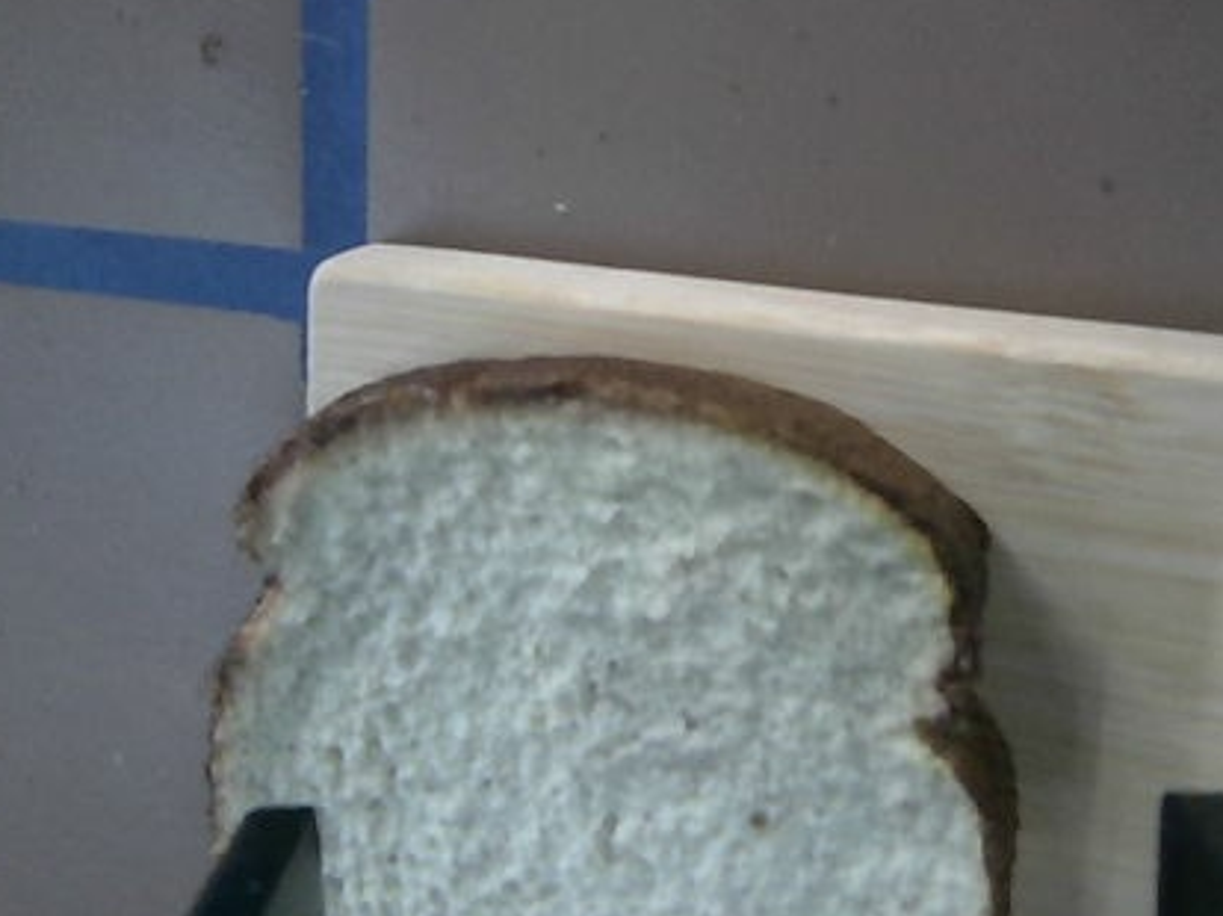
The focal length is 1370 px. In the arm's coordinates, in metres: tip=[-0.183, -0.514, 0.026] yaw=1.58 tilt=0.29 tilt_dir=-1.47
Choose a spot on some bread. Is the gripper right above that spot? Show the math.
Bread: at (607, 651)
Spot straight below the gripper: (730, 828)
Offset right in the image: about -0.014 m
Offset up in the image: about 0.021 m
Image right, in the arm's axes = (cos(yaw), sin(yaw)) = (cos(1.58), sin(1.58)) = (-0.009, 1.000)
Image up, in the arm's axes = (-sin(yaw), cos(yaw)) = (-1.000, -0.009)
Move = offset right * image right + offset up * image up = -0.014 * (-0.009, 1.000) + 0.021 * (-1.000, -0.009) = (-0.021, -0.014) m
Goal = tip + move = (-0.183, -0.514) + (-0.021, -0.014) = (-0.204, -0.528) m
Distance to move = sqrt((-0.021)^2 + (-0.014)^2) = 0.025 m
Lined up (within 0.02 m)? 0.025 >= 0.02, so no
